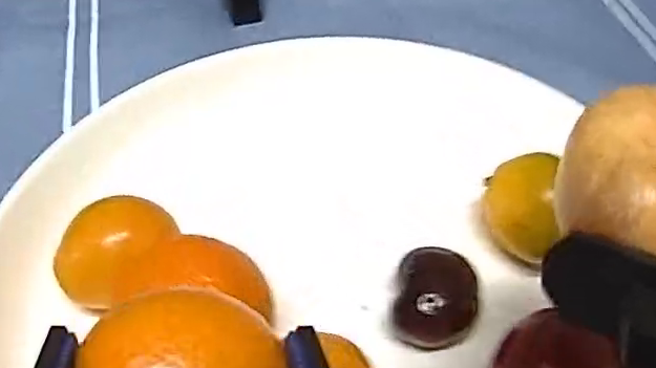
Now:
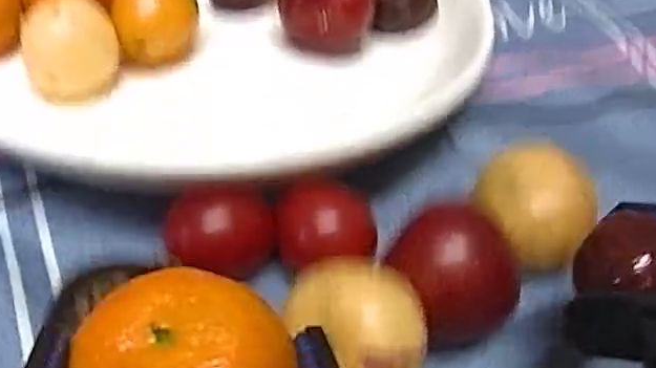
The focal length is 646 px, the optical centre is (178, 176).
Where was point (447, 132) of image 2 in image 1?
out of view
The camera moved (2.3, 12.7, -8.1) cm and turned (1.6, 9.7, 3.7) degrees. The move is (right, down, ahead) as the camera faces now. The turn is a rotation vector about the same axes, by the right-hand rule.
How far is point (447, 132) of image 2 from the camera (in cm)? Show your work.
Match in image 1: out of view, so can't triangulate
Depth ≈ 23.0 cm
